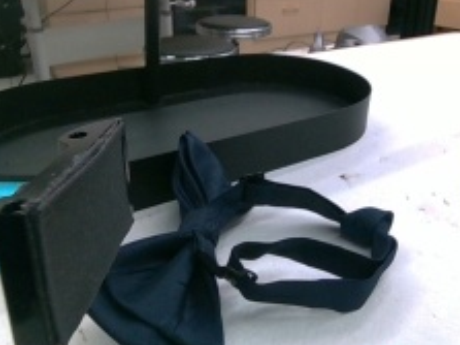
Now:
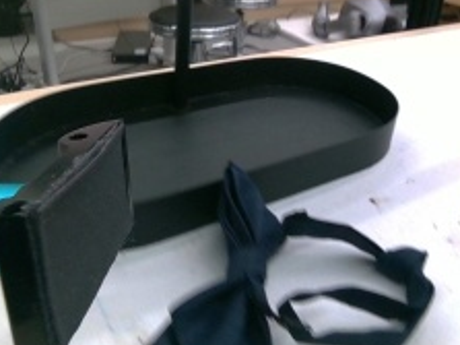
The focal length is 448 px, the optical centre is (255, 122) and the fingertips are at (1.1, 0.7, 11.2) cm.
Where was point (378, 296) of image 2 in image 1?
[335, 248]
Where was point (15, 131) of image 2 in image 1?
out of view
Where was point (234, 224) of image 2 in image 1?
[186, 187]
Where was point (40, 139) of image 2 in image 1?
[7, 132]
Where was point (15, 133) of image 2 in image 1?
out of view
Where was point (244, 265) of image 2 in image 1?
[193, 224]
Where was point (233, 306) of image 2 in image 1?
[175, 260]
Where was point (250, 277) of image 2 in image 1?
[197, 234]
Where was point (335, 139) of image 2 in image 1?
[301, 117]
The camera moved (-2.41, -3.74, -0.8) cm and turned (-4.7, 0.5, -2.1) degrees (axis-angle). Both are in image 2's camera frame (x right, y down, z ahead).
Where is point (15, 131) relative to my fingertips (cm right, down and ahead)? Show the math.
In image 1: out of view, so can't triangulate
Depth ≈ 29.7 cm
Right of the camera ≈ -16.1 cm
Down from the camera ≈ 0.6 cm
Offset = (right, down, depth) - fingertips = (-16.1, 0.6, 29.7) - (1.1, 0.7, 11.2) = (-17.2, -0.1, 18.5) cm
Between the fingers? no
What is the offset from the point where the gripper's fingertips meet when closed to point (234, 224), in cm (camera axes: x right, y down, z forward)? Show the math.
In image 1: (186, 187)
Lens distortion: small
With the camera's turn undone = (186, 187) rotated by (4.7, -0.5, 2.1) degrees = (181, 147)
Parallax in y = 147 - 224 = -77 px
Pixels from centre = 147 - 122 = 25 px
Depth = (focal length * move down - pixels from centre * move ahead) / parallax = (448 * (-3.74) - 25 * (-0.8)) / (-77) = (-1675.52 - (-20)) / (-77) = -1655.52 / (-77) = 21.5 cm
Right of the camera = (x - centre x) * depth / focal length = (234 - 255) * 21.5 / 448 = -1.0 cm
Down from the camera = (y - centre y) * depth / focal length = (224 - 122) * 21.5 / 448 = 4.9 cm
Offset = (right, down, depth) - fingertips = (-1.0, 4.9, 21.5) - (1.1, 0.7, 11.2) = (-2.1, 4.2, 10.3) cm
Between the fingers? no
